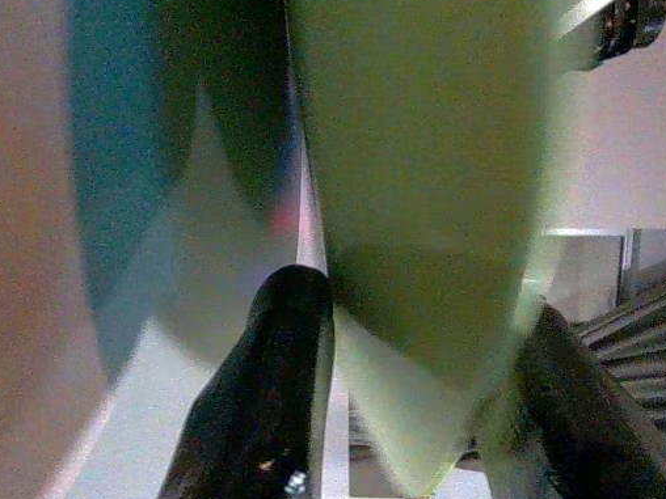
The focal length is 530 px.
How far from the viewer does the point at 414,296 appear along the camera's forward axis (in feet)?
0.248

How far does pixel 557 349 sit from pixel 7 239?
0.070 metres

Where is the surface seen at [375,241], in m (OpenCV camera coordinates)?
(0.006, -0.001, 0.077)

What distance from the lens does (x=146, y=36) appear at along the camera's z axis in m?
0.081

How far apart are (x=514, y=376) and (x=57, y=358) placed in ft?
0.203

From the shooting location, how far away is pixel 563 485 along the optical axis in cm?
6.0

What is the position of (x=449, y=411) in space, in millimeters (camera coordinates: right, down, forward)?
(18, 25, 82)

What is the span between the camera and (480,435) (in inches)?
3.23

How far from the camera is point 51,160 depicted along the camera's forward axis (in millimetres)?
68

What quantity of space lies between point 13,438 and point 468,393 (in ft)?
0.200

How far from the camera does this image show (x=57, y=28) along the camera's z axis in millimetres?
67

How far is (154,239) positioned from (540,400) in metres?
0.064

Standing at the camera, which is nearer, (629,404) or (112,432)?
(629,404)

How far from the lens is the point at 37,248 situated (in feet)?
0.220

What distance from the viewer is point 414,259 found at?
0.072 m

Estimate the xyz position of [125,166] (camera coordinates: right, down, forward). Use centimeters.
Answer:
(-3.1, -1.2, 8.0)

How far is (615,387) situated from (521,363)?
0.012m

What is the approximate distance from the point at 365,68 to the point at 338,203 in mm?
22

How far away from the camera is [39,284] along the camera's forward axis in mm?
68
